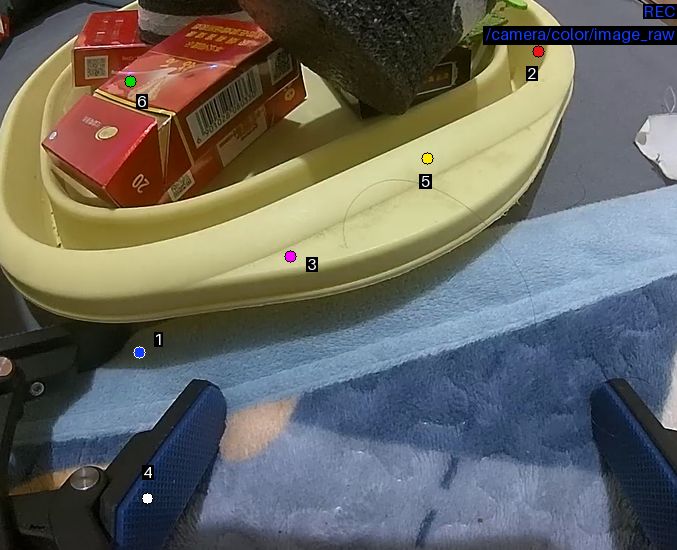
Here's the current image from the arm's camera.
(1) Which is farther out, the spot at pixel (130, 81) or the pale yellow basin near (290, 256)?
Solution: Of the two, the spot at pixel (130, 81) and the pale yellow basin near (290, 256), the farther is the spot at pixel (130, 81).
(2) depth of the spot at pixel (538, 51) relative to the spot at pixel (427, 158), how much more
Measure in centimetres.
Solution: The extra depth of the spot at pixel (538, 51) over the spot at pixel (427, 158) is 3.5cm.
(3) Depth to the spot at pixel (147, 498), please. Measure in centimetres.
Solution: Judging by eye, the spot at pixel (147, 498) is 7.0cm from the camera.
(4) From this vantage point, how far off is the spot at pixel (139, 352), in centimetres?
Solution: The z-distance from the camera to the spot at pixel (139, 352) is 12.0cm.
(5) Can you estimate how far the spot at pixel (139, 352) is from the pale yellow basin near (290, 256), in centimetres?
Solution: The actual distance between the pale yellow basin near (290, 256) and the spot at pixel (139, 352) is close to 6.1cm.
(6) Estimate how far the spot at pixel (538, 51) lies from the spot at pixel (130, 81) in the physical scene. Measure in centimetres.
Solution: Straight-line distance, the spot at pixel (130, 81) to the spot at pixel (538, 51): 15.8cm.
